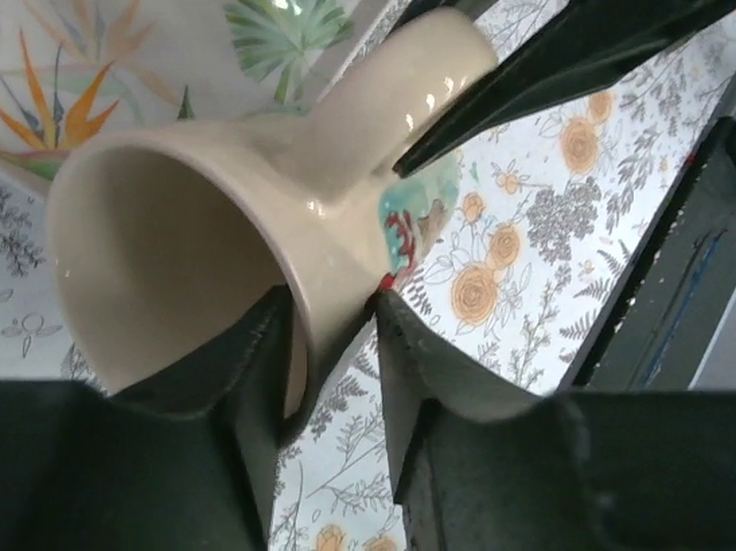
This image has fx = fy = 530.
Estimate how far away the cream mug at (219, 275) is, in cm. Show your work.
Physical size ≈ 14.3 cm
Endpoints: (72, 330), (458, 187)
Size in the image = sqrt((458 - 72)^2 + (330 - 187)^2) = 412 px
Depth = focal length * physical size / size in the image = 530 * 14.3 / 412 = 18.4 cm
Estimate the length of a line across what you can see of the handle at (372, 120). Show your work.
Physical size ≈ 5.1 cm
Endpoints: (311, 187), (467, 19)
Size in the image = sqrt((467 - 311)^2 + (187 - 19)^2) = 229 px
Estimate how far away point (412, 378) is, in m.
0.085
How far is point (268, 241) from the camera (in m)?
0.107
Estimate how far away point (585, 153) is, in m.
0.397
